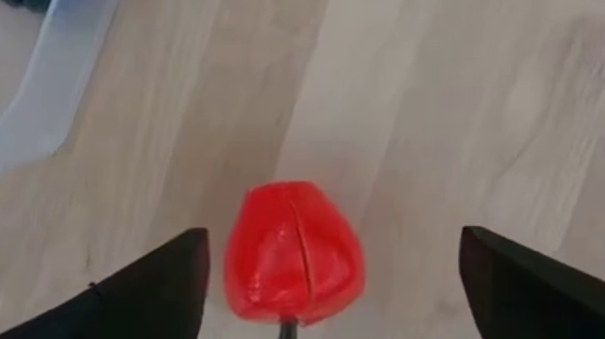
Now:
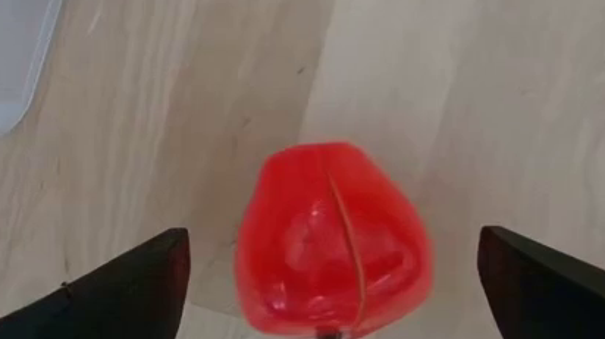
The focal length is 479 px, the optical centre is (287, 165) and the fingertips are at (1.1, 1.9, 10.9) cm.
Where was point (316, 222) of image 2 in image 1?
[282, 239]
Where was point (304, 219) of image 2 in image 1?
[274, 237]
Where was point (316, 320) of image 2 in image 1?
[280, 310]
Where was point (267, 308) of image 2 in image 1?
[246, 300]
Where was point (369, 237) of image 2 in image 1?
[318, 251]
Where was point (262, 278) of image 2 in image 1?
[242, 278]
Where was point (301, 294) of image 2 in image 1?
[270, 291]
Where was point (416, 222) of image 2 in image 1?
[352, 242]
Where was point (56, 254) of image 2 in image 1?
[80, 253]
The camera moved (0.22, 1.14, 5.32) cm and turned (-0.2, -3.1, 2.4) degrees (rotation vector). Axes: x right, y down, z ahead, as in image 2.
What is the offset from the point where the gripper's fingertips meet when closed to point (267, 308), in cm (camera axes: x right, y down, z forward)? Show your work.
Match in image 1: (246, 300)
Lens distortion: small, but the point shifts too little to triangulate reliably
Depth ≈ 11.9 cm
Right of the camera = (x − centre x) × depth / focal length = (267 − 287) × 11.9 / 479 = -0.5 cm
Down from the camera = (y − centre y) × depth / focal length = (308 − 165) × 11.9 / 479 = 3.6 cm
Offset = (right, down, depth) − fingertips = (-0.5, 3.6, 11.9) − (1.1, 1.9, 10.9) = (-1.6, 1.7, 1.0) cm
Between the fingers? no
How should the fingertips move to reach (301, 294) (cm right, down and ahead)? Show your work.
Match in image 1: (270, 291)
Lens distortion: small
Without the rotation = (270, 291) rotated by (0.2, 3.1, -2.4) degrees = (301, 289)
Disparity in y = 289 − 294 = -5 px, too small to triangulate
Depth ≈ 11.7 cm
Right of the camera = (x − centre x) × depth / focal length = (301 − 287) × 11.7 / 479 = 0.3 cm
Down from the camera = (y − centre y) × depth / focal length = (294 − 165) × 11.7 / 479 = 3.2 cm
Offset = (right, down, depth) − fingertips = (0.3, 3.2, 11.7) − (1.1, 1.9, 10.9) = (-0.8, 1.3, 0.8) cm
Between the fingers? maybe
